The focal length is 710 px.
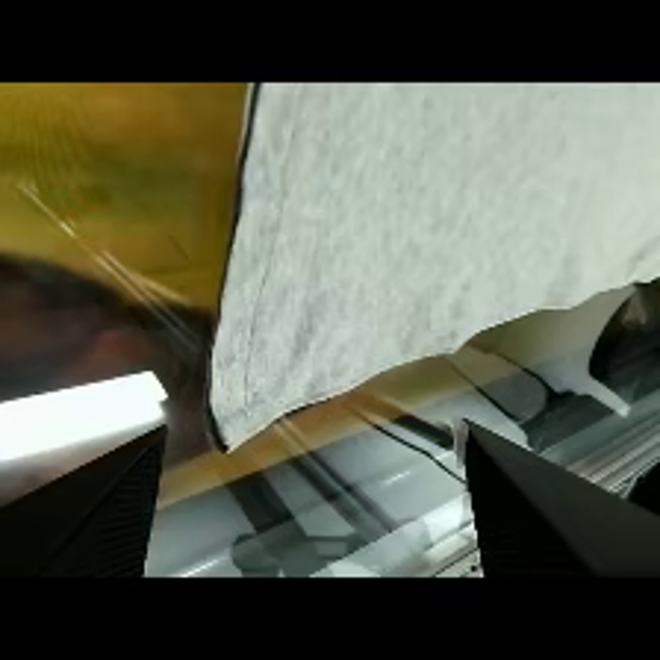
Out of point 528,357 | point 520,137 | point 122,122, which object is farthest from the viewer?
point 528,357

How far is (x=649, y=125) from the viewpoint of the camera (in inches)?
16.17

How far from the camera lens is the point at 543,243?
1.325 ft

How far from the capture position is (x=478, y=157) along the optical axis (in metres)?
0.32

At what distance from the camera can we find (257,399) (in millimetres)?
312

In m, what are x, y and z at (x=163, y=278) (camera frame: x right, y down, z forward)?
(-0.050, -0.022, 0.245)

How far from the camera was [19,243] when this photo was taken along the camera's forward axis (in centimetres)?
20.4

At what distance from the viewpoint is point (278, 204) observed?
0.848 ft

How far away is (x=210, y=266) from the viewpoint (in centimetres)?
25.5

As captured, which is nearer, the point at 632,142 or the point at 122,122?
the point at 122,122

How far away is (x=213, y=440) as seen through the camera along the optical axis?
0.31m

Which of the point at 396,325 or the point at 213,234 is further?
the point at 396,325

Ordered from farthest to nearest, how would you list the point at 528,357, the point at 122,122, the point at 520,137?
1. the point at 528,357
2. the point at 520,137
3. the point at 122,122

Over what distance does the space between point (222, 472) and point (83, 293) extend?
128 mm

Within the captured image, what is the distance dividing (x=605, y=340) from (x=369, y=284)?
0.992 feet

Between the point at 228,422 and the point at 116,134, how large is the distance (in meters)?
0.14

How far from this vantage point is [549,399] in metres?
0.53

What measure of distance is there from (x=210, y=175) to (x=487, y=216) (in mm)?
171

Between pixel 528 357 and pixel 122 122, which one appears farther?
pixel 528 357

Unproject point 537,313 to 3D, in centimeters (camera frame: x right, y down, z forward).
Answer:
(14.5, -1.7, 44.7)

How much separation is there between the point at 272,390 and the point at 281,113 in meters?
0.13

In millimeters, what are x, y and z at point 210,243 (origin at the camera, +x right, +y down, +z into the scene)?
(-34, -35, 249)

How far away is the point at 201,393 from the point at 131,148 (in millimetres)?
112
